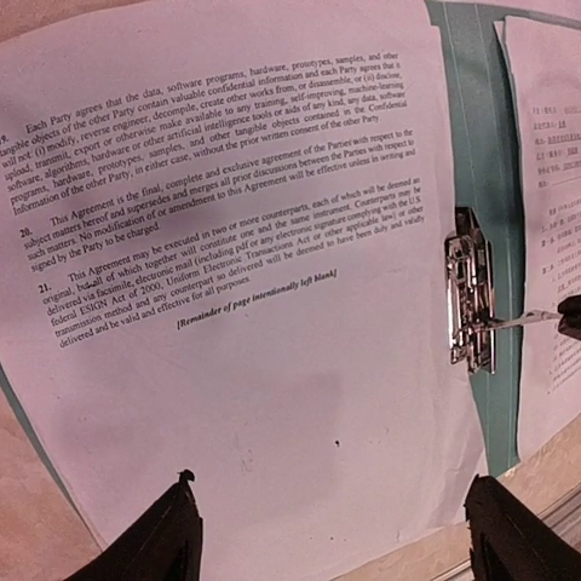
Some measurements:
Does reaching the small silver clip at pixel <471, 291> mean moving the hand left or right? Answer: Right.
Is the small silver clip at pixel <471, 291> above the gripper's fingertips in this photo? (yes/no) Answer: Yes.
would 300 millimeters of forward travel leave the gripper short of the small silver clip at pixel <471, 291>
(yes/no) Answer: No.
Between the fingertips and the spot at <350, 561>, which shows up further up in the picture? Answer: The fingertips.
